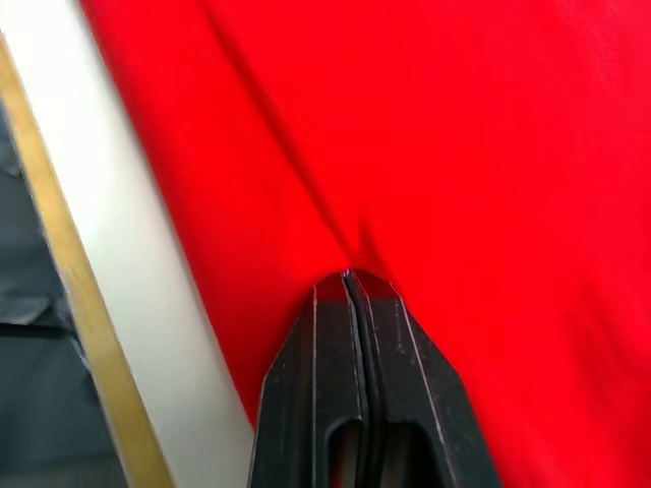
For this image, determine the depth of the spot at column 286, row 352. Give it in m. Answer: 0.07
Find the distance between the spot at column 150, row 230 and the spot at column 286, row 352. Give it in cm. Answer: 5
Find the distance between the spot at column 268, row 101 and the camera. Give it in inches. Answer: 4
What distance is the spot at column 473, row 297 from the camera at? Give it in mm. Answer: 97
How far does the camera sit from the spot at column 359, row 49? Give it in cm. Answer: 12
